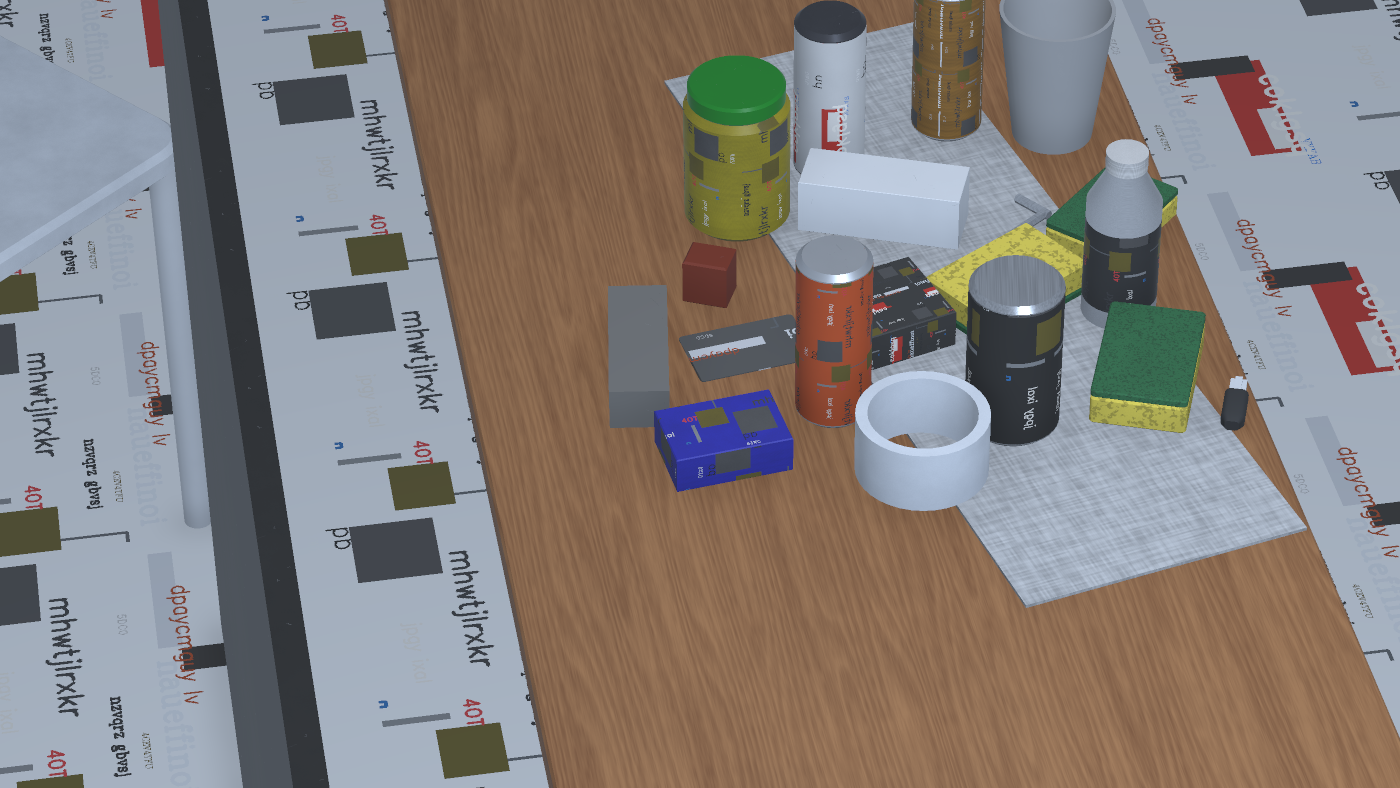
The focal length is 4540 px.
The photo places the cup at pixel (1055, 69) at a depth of 3.35 m.
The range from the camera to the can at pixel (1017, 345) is 3.08 m.
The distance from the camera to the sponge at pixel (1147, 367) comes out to 3.16 m.
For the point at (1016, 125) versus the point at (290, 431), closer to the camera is the point at (1016, 125).
